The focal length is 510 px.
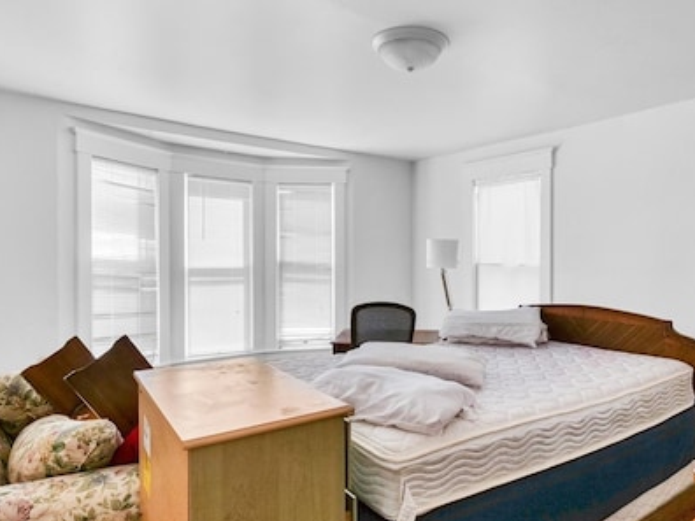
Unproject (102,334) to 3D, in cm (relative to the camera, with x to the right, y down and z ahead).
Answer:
(-185, 56, 420)

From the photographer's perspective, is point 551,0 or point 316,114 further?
point 316,114

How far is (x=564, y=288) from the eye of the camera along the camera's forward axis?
13.5 feet

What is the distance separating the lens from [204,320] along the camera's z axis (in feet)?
16.6

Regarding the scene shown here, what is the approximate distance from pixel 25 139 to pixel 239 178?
1803 millimetres

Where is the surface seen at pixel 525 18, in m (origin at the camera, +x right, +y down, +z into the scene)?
(0.83, -1.13, 2.24)

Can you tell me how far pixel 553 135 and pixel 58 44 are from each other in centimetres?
356

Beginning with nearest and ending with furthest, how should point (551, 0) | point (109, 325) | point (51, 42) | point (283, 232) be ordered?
point (551, 0)
point (51, 42)
point (109, 325)
point (283, 232)

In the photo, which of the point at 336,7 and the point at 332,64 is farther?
the point at 332,64

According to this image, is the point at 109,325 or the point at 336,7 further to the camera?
the point at 109,325

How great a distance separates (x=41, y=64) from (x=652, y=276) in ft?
13.8

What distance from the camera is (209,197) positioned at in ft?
16.6

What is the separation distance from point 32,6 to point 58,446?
1881 millimetres

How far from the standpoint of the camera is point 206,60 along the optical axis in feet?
9.74

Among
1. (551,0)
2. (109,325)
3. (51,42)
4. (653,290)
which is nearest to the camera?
(551,0)

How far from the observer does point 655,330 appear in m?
2.79

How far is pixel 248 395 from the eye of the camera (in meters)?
1.43

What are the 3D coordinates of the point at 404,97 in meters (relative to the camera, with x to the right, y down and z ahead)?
(0.41, -1.14, 3.49)

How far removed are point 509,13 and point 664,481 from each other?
230cm

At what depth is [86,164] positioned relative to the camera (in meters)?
4.01

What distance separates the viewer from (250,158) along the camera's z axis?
523cm

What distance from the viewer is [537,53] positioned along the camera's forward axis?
263cm

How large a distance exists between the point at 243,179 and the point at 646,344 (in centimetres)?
388
